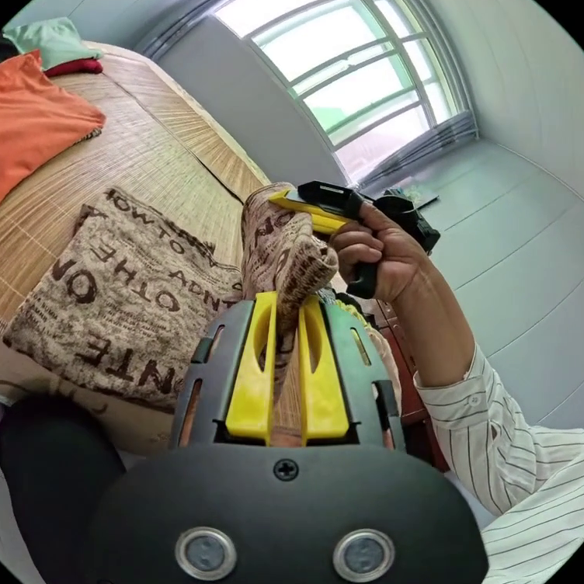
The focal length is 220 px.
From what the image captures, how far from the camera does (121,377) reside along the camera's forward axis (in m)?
0.200

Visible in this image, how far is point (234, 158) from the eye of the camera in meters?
1.291

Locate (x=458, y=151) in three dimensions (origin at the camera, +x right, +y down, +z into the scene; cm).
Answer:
(255.5, -215.3, 238.9)

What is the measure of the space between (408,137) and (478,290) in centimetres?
243.2

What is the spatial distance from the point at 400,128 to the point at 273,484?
12.098 ft

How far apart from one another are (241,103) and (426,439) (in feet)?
11.448

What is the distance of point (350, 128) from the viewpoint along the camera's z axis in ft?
7.909

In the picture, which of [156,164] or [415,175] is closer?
[156,164]

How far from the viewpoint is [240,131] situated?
2126 millimetres

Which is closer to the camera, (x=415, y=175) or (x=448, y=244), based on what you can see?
(x=448, y=244)

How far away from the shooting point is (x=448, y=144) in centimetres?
239.0

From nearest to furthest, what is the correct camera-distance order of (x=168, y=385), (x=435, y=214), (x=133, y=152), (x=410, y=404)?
(x=168, y=385) < (x=133, y=152) < (x=410, y=404) < (x=435, y=214)

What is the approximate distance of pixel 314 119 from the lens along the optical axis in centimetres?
217.4

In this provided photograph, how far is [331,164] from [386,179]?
846 millimetres

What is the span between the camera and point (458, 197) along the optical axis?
2.090 meters

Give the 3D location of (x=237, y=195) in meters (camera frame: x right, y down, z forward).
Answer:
(-0.254, -0.456, 0.960)

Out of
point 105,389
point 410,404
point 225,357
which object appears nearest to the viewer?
point 225,357

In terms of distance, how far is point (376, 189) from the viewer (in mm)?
2870

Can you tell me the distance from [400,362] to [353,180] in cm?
255.5

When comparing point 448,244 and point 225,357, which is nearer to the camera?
point 225,357

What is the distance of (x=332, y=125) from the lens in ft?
7.768

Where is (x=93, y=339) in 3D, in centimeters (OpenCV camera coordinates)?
(-22.2, 5.2, 18.0)

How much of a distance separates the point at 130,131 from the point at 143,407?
29.89 inches
